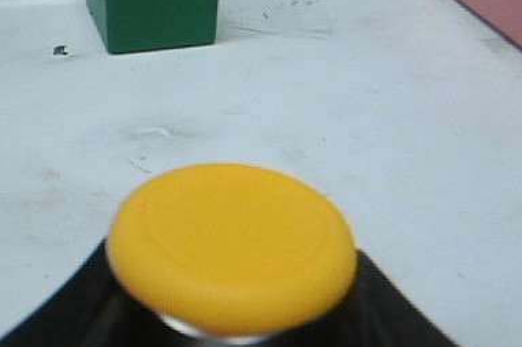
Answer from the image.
Width-wise, the round yellow cap comes in at 1.5 in.
